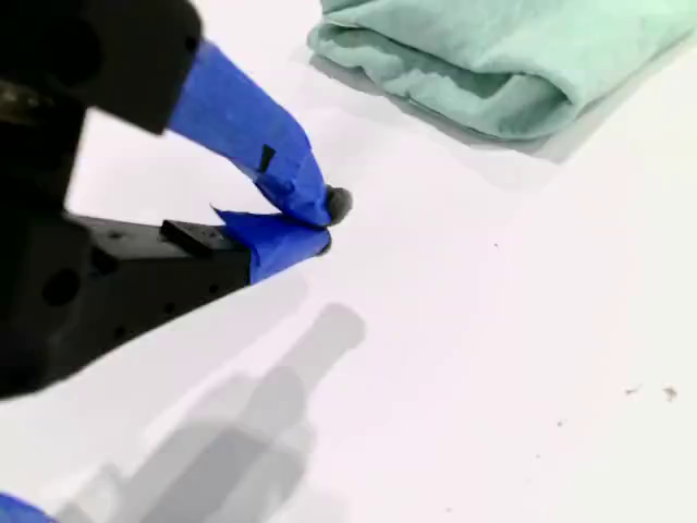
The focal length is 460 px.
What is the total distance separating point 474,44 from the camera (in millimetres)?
209

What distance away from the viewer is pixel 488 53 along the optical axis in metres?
0.202

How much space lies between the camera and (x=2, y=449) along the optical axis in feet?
0.641

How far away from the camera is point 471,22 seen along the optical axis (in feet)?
0.692
